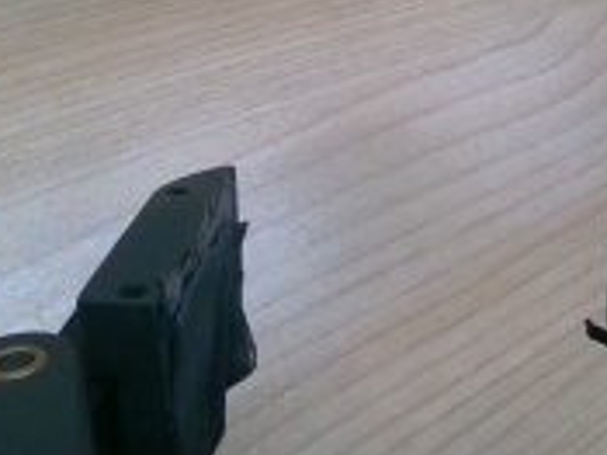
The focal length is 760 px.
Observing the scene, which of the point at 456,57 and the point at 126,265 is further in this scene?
the point at 456,57

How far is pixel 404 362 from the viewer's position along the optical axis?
153 millimetres

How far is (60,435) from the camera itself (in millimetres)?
61

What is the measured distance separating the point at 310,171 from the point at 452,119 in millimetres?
40

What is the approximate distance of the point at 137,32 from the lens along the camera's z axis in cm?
16.4

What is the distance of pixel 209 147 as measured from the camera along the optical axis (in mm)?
159

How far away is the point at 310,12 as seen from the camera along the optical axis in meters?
0.178

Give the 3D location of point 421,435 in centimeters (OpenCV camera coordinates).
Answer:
(2.4, 4.1, 14.8)

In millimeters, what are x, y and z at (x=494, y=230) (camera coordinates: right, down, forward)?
(44, 1, 170)

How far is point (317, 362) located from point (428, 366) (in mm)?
24

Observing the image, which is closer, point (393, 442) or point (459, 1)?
point (393, 442)

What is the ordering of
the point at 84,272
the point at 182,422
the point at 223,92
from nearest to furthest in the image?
1. the point at 182,422
2. the point at 84,272
3. the point at 223,92

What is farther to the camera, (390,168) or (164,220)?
(390,168)

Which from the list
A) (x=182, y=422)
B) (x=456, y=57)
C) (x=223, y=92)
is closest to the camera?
(x=182, y=422)

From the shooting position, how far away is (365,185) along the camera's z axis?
16.5cm

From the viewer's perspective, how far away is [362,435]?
0.146m

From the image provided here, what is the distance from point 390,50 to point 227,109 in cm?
4.4

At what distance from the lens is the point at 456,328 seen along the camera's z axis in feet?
0.521

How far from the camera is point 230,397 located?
142mm

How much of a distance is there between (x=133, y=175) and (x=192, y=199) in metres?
0.065

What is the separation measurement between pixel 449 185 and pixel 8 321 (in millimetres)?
96

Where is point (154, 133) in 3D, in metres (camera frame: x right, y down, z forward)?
(-0.030, -0.019, 0.157)

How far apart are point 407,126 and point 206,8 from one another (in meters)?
0.053
